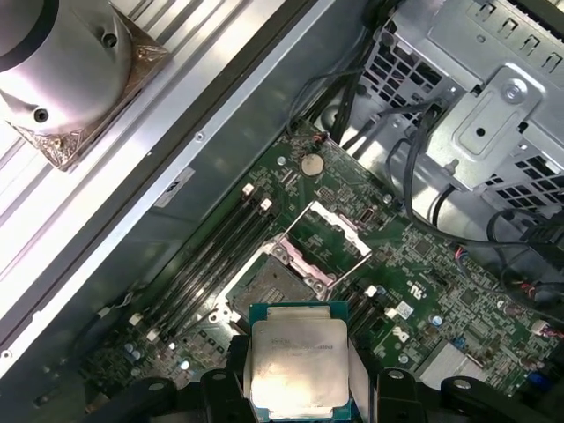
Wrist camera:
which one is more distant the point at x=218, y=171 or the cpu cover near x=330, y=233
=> cpu cover near x=330, y=233
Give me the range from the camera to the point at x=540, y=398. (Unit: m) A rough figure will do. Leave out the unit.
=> 0.29
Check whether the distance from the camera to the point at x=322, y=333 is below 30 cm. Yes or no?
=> Yes
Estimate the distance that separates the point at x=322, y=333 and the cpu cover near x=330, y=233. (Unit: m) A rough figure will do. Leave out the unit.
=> 0.16
